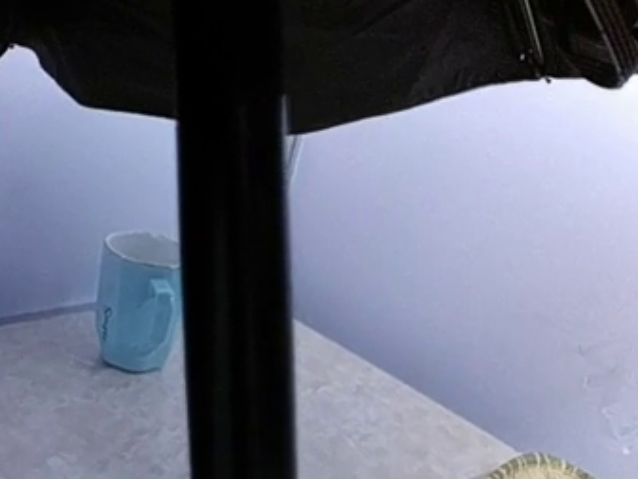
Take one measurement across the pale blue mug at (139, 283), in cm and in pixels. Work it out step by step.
Actual size ≈ 12.5 cm
Opposite edges: (139, 233), (139, 372)
Apparent size = 372 − 233 = 139 px
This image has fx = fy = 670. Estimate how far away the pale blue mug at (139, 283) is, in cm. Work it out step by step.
Depth = focal length × actual size ÷ apparent size = 670 × 12.5 ÷ 139 = 60.3 cm
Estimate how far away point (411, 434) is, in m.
0.618
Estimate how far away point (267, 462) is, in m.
0.054
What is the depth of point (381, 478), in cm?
54.0
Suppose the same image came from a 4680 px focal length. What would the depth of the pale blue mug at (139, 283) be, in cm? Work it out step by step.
Depth = focal length × actual size ÷ apparent size = 4680 × 12.5 ÷ 139 = 420.9 cm
